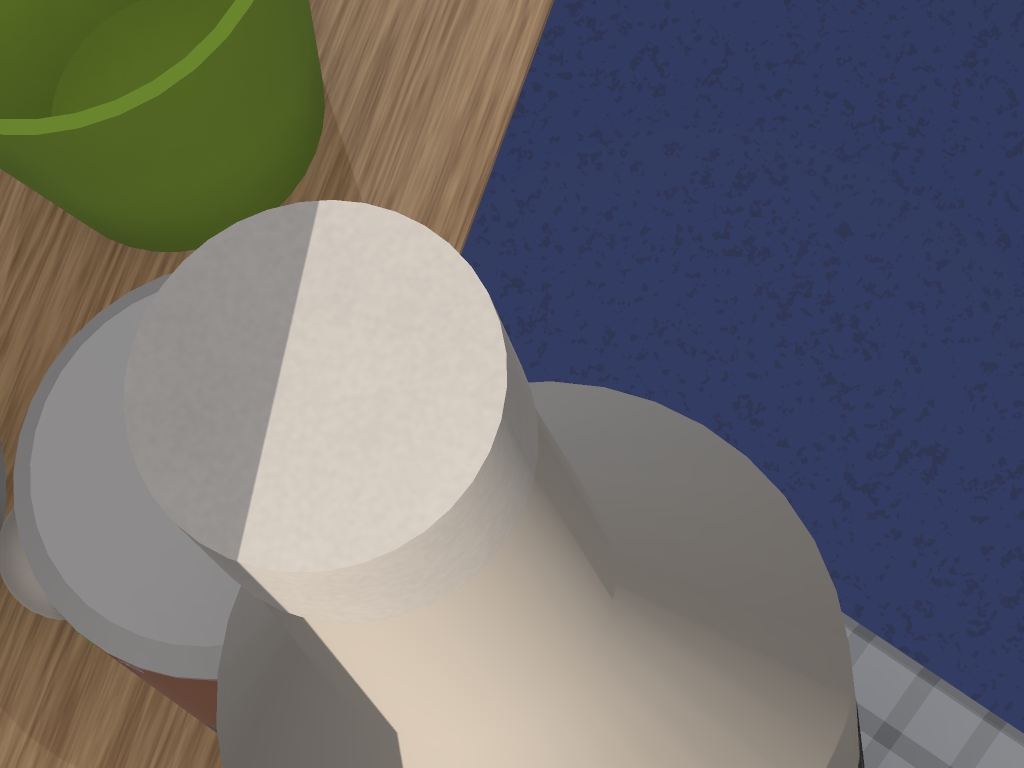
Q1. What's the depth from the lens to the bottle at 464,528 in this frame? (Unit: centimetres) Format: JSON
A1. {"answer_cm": 19.8}

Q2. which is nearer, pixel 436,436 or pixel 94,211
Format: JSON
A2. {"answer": "pixel 436,436"}

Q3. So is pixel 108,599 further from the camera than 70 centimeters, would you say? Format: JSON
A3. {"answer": false}

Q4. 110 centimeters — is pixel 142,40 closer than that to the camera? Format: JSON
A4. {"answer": true}

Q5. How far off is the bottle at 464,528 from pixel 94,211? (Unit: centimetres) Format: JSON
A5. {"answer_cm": 31.7}

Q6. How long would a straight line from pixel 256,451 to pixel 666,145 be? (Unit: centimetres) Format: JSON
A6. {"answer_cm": 108.2}

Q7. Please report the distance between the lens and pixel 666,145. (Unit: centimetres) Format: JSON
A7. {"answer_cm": 126.6}

